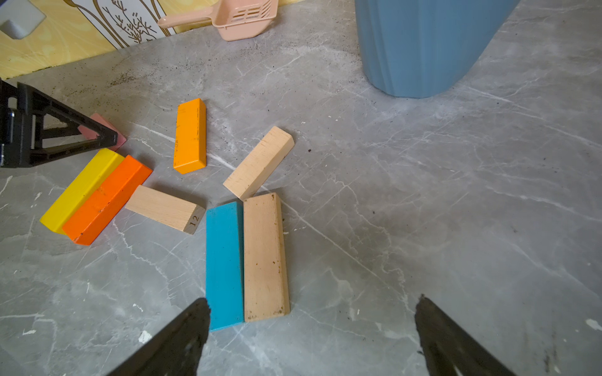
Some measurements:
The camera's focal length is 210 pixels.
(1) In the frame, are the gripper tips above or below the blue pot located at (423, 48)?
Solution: The gripper tips appear below the blue pot located at (423, 48) in the frame.
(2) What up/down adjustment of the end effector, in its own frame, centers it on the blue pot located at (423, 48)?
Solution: The gripper should go 10.6 centimeters up.
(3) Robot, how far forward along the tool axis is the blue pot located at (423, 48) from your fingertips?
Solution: 12.9 centimeters ahead.
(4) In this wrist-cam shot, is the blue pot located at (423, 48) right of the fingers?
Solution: yes
